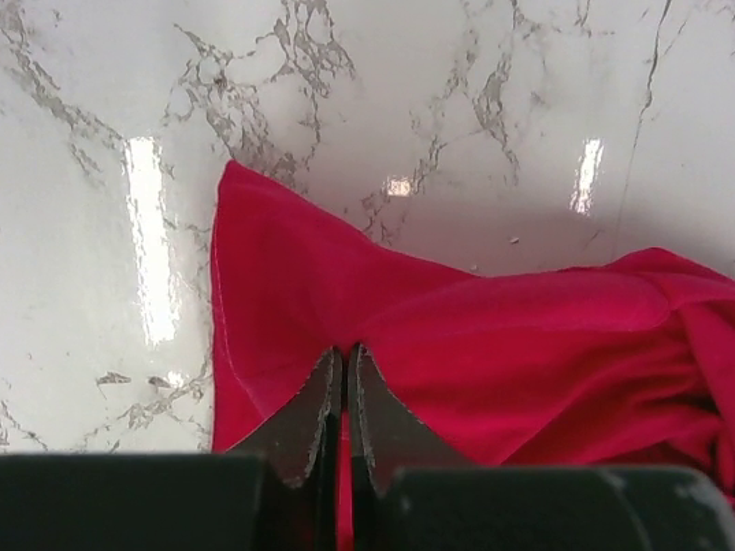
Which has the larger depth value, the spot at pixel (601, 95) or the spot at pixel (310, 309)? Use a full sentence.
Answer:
Of the spot at pixel (601, 95) and the spot at pixel (310, 309), the one sitting further away is the spot at pixel (601, 95).
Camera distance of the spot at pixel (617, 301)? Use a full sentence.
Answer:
The estimated depth of the spot at pixel (617, 301) from the camera is 8.7 inches.
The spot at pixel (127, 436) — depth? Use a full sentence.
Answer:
The distance between the lens and the spot at pixel (127, 436) is 9.8 inches.
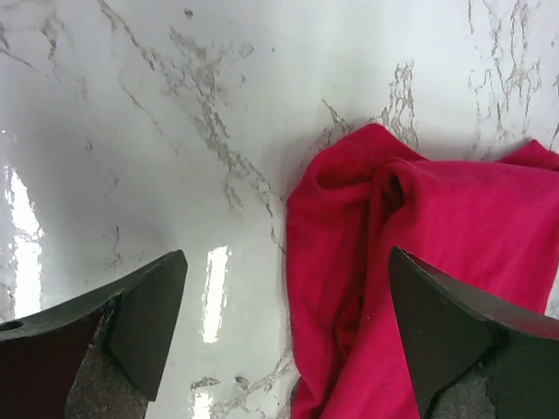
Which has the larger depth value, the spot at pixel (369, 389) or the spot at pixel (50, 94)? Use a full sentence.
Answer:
Of the spot at pixel (369, 389) and the spot at pixel (50, 94), the one sitting further away is the spot at pixel (369, 389).
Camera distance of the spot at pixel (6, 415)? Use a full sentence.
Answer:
The estimated depth of the spot at pixel (6, 415) from the camera is 2.4 inches.
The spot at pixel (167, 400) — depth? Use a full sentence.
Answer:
The distance between the lens and the spot at pixel (167, 400) is 6.9 inches.
